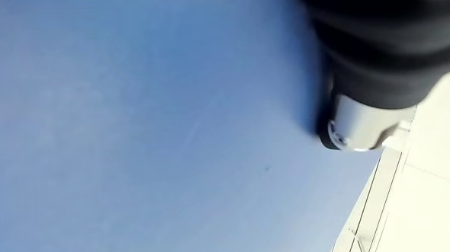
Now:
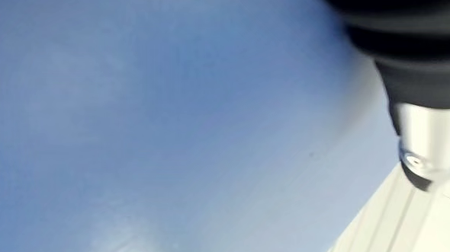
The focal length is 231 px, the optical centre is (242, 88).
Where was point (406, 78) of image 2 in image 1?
on the gripper
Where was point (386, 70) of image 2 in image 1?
on the gripper
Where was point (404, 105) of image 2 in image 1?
on the gripper
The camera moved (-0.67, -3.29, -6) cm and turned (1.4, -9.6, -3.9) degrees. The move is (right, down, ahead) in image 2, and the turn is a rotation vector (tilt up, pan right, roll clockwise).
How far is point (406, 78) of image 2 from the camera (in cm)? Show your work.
Same point in image 1: it moves with the camera, so can't triangulate
Depth ~ 6.1 cm
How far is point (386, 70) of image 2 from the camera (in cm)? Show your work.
Same point in image 1: it moves with the camera, so can't triangulate
Depth ~ 6.5 cm
